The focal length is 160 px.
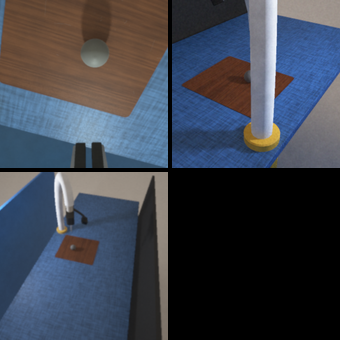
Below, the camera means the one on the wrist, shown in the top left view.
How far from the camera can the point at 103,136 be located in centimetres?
36.0

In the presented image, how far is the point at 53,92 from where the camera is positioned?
0.308 metres

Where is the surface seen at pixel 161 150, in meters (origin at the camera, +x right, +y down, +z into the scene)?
(0.175, 0.148, 0.372)

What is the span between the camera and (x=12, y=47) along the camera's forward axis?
0.269 metres

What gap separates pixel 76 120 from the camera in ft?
1.118

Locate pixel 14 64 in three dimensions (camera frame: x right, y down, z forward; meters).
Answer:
(-0.119, -0.033, 0.284)

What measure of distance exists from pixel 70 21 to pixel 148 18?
4.61 inches

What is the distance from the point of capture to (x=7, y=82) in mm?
301

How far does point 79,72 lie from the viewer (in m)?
0.285

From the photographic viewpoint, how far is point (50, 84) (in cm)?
29.9

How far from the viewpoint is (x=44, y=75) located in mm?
291

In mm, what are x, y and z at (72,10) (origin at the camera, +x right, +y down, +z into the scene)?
(-16, -108, 236)

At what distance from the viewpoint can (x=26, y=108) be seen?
1.087ft
